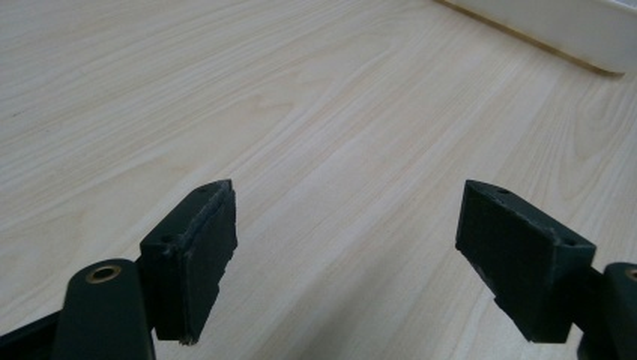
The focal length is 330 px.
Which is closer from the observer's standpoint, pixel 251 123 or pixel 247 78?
pixel 251 123

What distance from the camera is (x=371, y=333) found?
138 mm

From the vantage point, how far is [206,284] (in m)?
0.08

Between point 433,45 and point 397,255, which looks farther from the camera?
point 433,45

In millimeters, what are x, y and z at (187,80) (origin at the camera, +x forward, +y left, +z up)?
(227, 92, 70)

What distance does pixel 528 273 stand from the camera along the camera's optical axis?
7.3cm

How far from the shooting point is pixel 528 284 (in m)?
0.07

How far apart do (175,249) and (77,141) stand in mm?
169

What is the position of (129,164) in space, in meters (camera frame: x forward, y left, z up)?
(0.181, 0.105, 0.009)

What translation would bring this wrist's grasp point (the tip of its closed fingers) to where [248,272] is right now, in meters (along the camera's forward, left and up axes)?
(0.037, 0.042, -0.035)

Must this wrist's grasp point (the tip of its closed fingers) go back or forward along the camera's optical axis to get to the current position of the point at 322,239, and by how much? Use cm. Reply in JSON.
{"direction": "forward", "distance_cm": 5.0}

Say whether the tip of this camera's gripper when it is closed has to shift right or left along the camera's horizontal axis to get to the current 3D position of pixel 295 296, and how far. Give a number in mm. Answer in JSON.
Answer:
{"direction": "left", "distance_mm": 20}

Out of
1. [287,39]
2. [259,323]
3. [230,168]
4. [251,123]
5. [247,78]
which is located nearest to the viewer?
[259,323]

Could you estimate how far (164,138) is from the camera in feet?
0.64

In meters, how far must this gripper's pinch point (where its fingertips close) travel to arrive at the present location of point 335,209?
0.06

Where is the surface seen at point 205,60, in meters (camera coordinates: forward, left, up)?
(0.241, 0.084, 0.089)

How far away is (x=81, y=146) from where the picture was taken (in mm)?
185

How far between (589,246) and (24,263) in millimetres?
203

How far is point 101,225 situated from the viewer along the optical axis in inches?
6.20

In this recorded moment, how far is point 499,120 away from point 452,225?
0.10m

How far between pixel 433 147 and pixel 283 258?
11.9 centimetres

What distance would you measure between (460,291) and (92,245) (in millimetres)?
174

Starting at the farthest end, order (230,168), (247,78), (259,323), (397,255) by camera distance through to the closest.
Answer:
(247,78) → (230,168) → (397,255) → (259,323)

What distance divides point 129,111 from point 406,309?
0.645ft

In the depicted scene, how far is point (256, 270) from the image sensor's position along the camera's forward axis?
0.494 feet

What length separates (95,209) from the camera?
0.534 ft

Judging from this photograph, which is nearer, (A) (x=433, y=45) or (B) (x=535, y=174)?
(B) (x=535, y=174)
